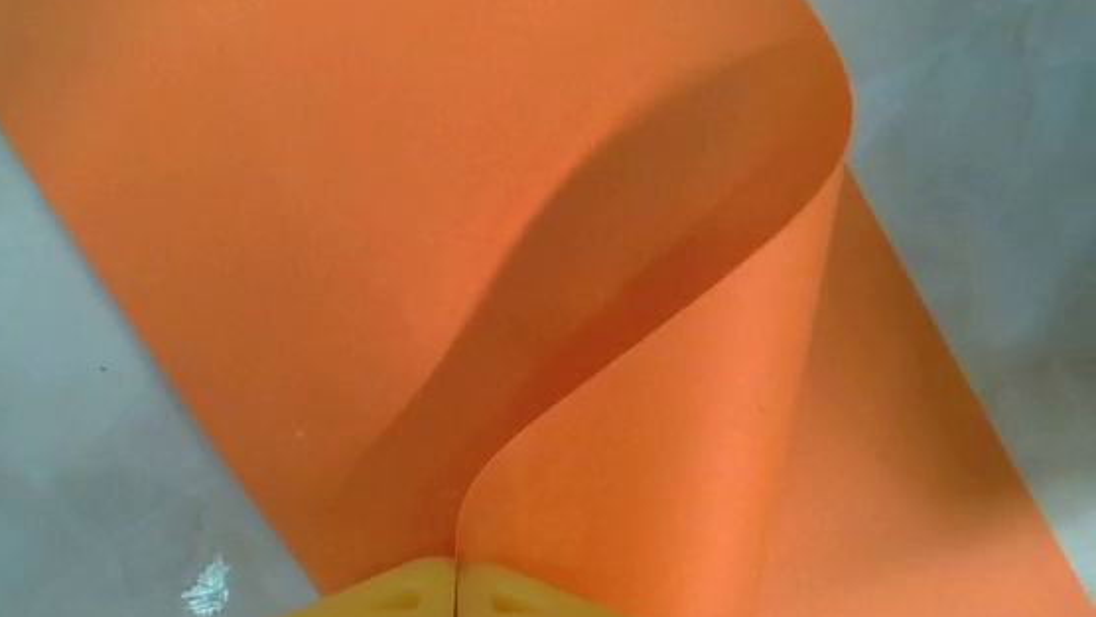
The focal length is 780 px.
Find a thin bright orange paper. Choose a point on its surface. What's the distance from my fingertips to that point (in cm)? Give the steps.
Where the fingertips would meet: pixel (459, 599), depth ≈ 9.4 cm
Thin bright orange paper: pixel (440, 142), depth ≈ 10.4 cm
Ahead = object depth - fingertip depth = 10.4 - 9.4 = 1.0 cm
Right of the fingertips ≈ -0.2 cm
Down from the fingertips ≈ -5.8 cm
Total distance = √(ahead² + right² + down²) = √(1.0² + (-0.2)² + (-5.8)²) = 5.9 cm
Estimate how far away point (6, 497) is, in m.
0.106
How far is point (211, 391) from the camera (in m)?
0.106
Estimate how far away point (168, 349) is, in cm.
10.5
